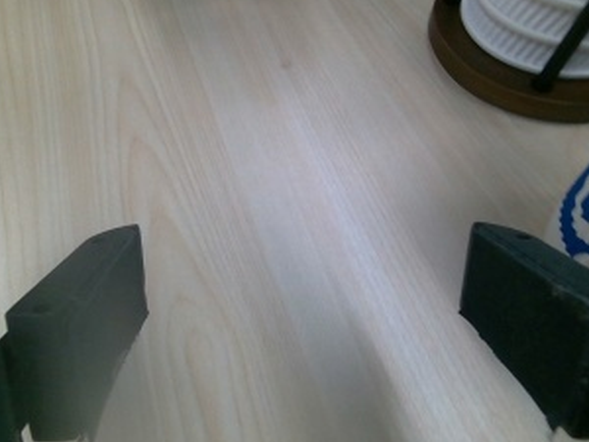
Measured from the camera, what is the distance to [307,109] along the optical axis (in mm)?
199

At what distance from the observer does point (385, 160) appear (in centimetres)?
18.6

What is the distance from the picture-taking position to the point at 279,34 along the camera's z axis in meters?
0.222

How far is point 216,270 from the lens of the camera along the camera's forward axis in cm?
16.3

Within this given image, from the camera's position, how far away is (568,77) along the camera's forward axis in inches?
7.08

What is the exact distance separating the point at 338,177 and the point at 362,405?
0.291 ft

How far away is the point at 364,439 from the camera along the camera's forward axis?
137mm

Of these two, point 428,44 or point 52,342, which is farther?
point 428,44

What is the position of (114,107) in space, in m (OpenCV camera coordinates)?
(-0.087, -0.055, 0.201)

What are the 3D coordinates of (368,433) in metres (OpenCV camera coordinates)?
(0.023, 0.068, 0.138)

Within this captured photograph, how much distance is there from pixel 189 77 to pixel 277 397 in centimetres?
15.4

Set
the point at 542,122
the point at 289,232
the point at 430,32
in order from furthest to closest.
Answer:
1. the point at 430,32
2. the point at 542,122
3. the point at 289,232

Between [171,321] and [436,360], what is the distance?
94 millimetres

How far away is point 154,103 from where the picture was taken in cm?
20.2

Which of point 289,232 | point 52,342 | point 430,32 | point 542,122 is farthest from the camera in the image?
point 430,32

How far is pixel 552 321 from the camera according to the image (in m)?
0.074

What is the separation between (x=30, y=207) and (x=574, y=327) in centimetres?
19.2

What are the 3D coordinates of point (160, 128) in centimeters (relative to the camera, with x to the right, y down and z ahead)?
(-6.3, -4.3, 19.5)

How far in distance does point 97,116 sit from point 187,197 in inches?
2.65

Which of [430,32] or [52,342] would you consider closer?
[52,342]

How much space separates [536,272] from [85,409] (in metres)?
0.081

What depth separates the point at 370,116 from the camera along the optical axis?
19.6 centimetres
